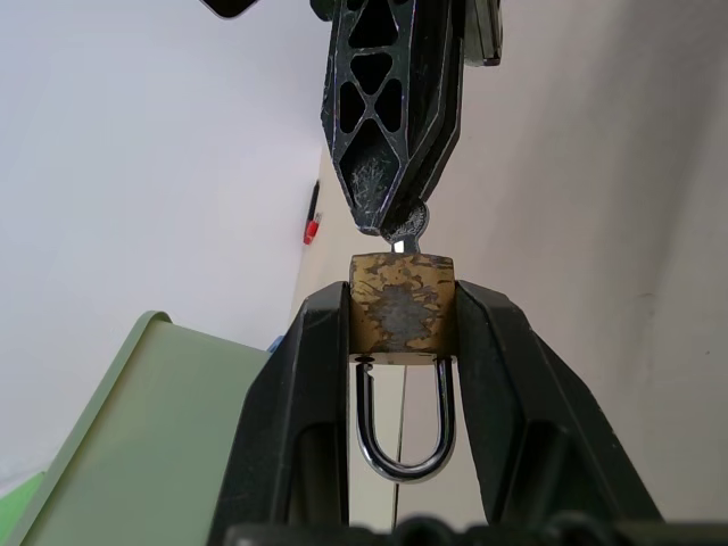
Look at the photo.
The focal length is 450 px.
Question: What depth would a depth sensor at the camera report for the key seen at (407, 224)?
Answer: 0.104 m.

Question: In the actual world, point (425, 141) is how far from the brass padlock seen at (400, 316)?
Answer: 0.038 m.

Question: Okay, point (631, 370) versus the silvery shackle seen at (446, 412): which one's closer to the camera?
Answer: The silvery shackle seen at (446, 412).

